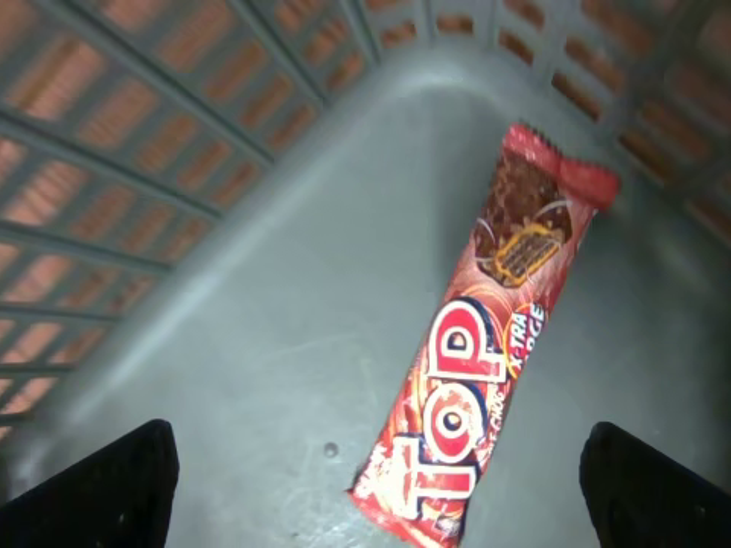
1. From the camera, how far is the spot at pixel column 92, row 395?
about 26.5 centimetres
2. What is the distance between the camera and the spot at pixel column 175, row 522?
about 25.1 centimetres
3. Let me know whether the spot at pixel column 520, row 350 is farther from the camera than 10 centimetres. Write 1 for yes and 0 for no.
1
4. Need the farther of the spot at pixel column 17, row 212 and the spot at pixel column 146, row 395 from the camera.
the spot at pixel column 146, row 395
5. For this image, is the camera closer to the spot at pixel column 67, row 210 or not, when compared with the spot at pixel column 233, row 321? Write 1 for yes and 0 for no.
1
